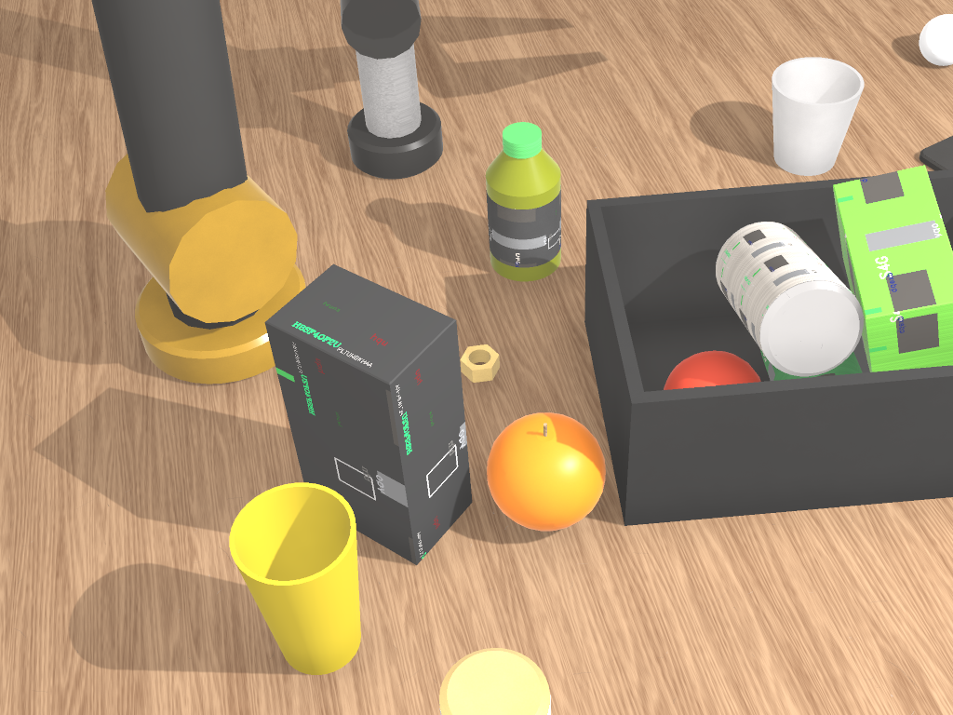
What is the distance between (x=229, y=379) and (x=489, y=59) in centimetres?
49.7

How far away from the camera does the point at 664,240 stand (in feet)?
2.85

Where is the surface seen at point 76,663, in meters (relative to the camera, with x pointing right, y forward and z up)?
(-0.249, 0.740, -0.191)

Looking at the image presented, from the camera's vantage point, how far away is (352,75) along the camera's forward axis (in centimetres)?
121.1

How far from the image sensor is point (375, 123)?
41.77 inches

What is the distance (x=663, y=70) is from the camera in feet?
3.90

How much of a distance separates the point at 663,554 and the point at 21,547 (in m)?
0.43

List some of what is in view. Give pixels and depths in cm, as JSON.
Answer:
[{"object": "bottle", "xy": [524, 207], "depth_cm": 91.9}, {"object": "cup", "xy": [300, 549], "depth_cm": 72.1}]

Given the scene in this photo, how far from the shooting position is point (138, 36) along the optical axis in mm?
734

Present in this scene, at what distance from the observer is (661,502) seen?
777 millimetres

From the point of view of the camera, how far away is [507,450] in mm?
759

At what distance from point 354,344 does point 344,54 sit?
0.65 meters

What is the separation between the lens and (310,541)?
2.353 ft

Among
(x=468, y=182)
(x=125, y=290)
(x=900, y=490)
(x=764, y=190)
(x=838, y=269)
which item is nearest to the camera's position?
(x=900, y=490)

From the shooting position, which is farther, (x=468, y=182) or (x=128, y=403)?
(x=468, y=182)

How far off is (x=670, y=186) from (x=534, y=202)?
7.43 inches

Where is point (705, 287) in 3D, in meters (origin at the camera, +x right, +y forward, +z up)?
(0.175, 0.905, 0.054)

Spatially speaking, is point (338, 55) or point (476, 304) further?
point (338, 55)
